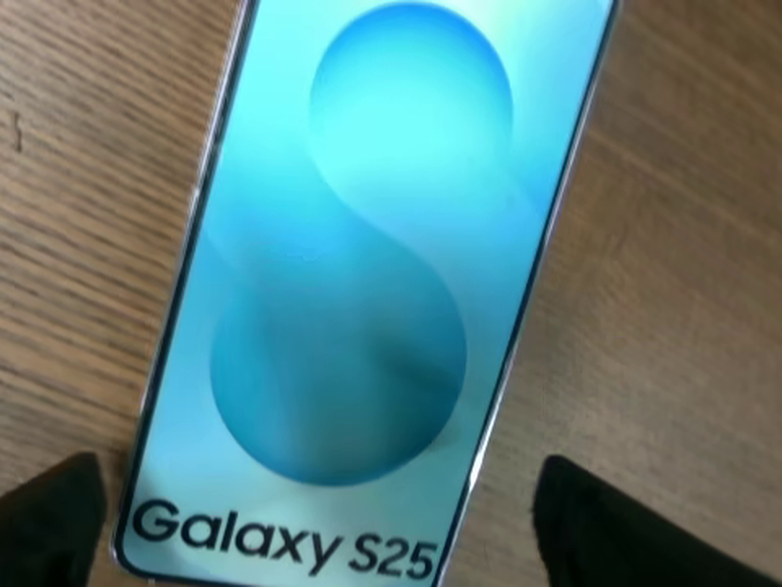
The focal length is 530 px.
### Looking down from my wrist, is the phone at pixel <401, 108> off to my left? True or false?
False.

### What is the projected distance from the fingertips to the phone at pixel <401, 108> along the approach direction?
About 1.4 in.

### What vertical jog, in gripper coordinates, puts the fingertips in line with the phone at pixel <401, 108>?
Up: 2.4 in.

